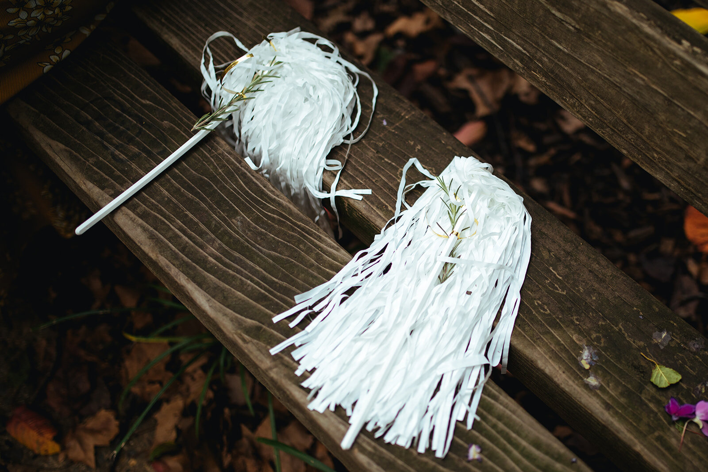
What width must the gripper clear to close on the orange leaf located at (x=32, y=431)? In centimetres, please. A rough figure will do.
4 centimetres, roughly.
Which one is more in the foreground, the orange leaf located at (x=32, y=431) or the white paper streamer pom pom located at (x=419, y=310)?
I'd say the white paper streamer pom pom.
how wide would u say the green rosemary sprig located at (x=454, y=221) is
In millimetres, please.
My estimate is 26 millimetres.
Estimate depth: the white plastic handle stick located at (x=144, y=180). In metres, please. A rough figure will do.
Around 0.46 metres.
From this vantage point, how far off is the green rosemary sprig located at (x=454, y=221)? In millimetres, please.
That's 444 millimetres.
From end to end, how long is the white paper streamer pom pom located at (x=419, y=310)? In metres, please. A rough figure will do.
I'd put the white paper streamer pom pom located at (x=419, y=310) at 0.25 metres.
